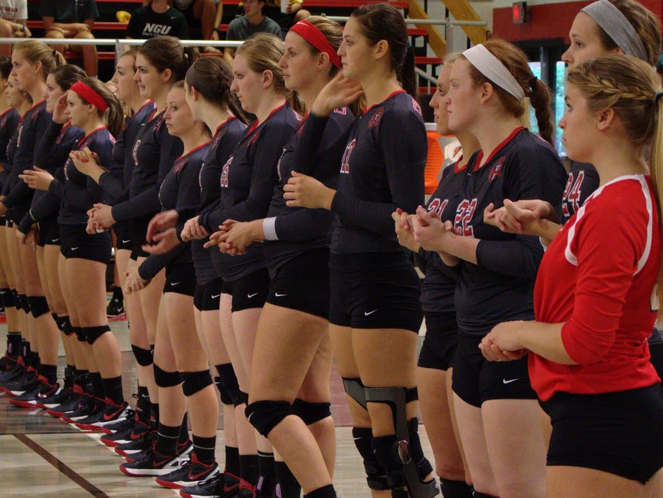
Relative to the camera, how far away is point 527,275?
387 cm

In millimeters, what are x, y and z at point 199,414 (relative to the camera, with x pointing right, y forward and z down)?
(-540, 6323, 672)

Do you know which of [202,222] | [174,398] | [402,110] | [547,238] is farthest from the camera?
[174,398]

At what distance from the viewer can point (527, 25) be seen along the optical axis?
20165mm

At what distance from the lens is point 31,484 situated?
6434 millimetres

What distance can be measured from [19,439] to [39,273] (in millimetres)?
1369

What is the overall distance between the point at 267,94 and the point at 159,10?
1050 cm

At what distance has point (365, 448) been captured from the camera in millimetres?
4710

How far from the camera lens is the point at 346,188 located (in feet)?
15.4

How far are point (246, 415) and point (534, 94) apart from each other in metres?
1.65

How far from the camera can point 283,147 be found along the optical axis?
17.4 feet

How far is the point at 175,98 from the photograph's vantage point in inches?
243

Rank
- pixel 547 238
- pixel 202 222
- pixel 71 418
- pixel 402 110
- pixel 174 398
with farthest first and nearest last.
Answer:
1. pixel 71 418
2. pixel 174 398
3. pixel 202 222
4. pixel 402 110
5. pixel 547 238

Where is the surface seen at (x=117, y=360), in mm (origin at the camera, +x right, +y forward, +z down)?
(-1086, 7845, 564)

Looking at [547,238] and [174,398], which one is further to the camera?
[174,398]

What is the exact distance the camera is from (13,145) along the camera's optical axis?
885 centimetres

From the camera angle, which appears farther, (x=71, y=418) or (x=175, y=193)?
(x=71, y=418)

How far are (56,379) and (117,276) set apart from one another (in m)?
1.69

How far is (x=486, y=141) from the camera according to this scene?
4121 mm

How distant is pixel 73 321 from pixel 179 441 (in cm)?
137

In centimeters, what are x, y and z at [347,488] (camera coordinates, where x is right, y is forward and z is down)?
(6, 638, 98)

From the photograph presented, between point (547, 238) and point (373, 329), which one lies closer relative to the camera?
point (547, 238)

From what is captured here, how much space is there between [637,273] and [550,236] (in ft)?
1.81
